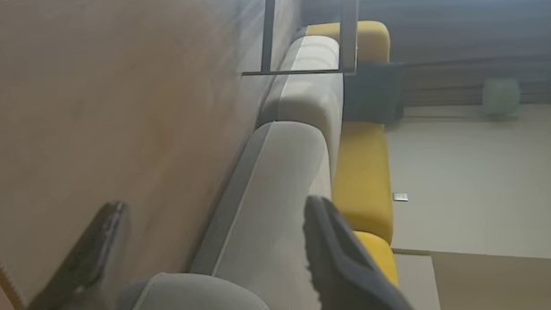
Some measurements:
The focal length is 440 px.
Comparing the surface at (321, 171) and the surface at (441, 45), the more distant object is the surface at (441, 45).
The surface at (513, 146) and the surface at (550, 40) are 0.88 m apart.
